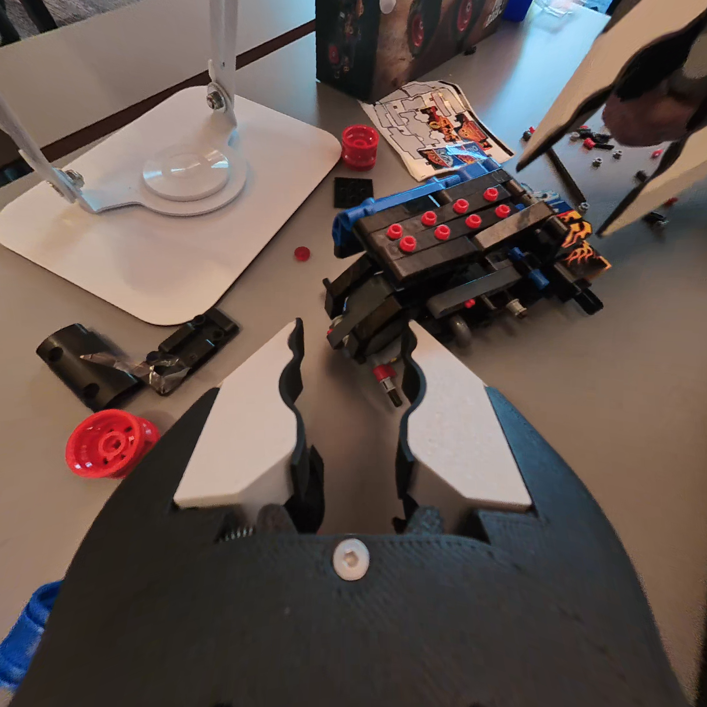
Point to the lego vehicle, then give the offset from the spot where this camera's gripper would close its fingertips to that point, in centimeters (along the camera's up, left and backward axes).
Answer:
[459,245], offset (2.6, -4.1, 3.8)

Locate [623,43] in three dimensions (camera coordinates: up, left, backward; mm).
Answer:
(158, -137, -151)

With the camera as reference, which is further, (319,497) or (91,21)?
(91,21)

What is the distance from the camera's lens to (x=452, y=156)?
276 mm

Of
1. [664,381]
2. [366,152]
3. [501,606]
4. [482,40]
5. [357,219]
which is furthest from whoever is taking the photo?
[482,40]

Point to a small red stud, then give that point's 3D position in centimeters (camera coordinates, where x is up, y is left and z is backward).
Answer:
[302, 253], at (7.2, 3.6, -21.2)

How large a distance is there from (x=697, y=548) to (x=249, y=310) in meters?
0.287

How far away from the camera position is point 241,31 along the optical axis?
34.0 centimetres

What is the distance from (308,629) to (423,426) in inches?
1.90

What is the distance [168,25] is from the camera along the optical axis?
0.330m

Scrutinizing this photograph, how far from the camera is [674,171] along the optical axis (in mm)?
148

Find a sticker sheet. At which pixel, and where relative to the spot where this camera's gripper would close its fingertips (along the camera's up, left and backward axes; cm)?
(436,126), offset (21.0, -8.2, -14.3)

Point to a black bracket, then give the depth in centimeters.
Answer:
[199, 340], 17.9 centimeters

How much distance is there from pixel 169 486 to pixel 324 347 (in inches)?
5.12

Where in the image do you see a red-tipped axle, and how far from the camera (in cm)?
[386,376], 16.1 cm

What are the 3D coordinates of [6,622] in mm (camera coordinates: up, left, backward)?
(-113, 146, -125)

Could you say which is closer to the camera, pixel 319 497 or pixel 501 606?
pixel 501 606

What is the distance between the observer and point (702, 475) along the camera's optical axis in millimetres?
174

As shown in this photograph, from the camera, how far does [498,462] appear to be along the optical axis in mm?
69

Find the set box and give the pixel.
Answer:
(401, 38)

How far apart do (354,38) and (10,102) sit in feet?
1.002

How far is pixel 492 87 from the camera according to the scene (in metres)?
0.332

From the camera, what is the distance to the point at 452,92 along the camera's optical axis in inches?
12.15
